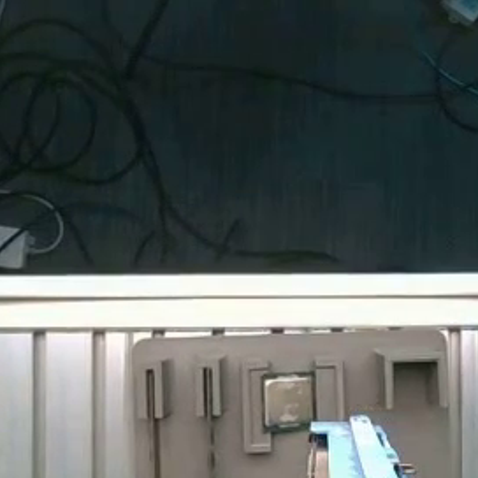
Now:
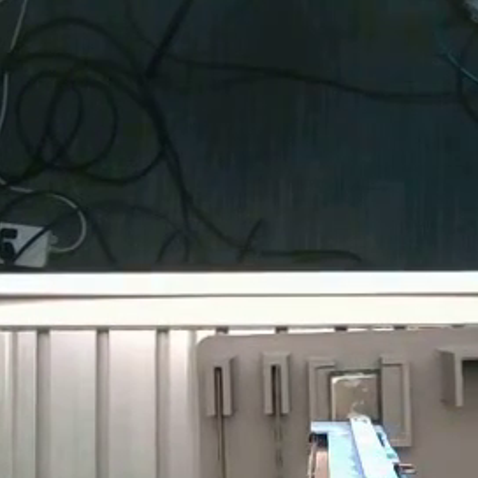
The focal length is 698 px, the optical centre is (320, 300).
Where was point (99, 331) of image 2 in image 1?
[35, 333]
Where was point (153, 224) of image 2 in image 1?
[130, 225]
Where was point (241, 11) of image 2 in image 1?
[218, 12]
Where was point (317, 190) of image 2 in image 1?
[294, 191]
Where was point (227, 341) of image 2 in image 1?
[163, 344]
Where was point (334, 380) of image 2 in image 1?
[267, 382]
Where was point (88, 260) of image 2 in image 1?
[65, 261]
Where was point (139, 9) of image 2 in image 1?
[117, 10]
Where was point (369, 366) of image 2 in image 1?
[304, 368]
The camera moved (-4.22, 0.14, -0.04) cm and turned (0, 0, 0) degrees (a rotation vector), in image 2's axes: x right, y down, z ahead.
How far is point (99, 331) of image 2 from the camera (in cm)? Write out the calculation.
Match in image 1: (35, 333)
Lens distortion: small
Without the rotation = (35, 333) rotated by (0, 0, 0) degrees = (35, 333)
Parallax in x = 35 - 99 = -64 px
Pixels from centre = 35 - 320 = -285 px
Depth = (focal length * move right - pixels from centre * move ahead) / parallax = (698 * (-4.22) - (-285) * (-0.04)) / (-64) = (-2945.56 - 11.4) / (-64) = -2956.96 / (-64) = 46.2 cm
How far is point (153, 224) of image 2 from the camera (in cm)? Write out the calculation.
Match in image 1: (130, 225)
Lens distortion: small
Without the rotation = (130, 225) rotated by (0, 0, 0) degrees = (130, 225)
Parallax in x = 130 - 153 = -23 px
Pixels from centre = 130 - 320 = -190 px
Depth = (focal length * move right - pixels from centre * move ahead) / parallax = (698 * (-4.22) - (-190) * (-0.04)) / (-23) = (-2945.56 - 7.6) / (-23) = -2953.16 / (-23) = 128.4 cm
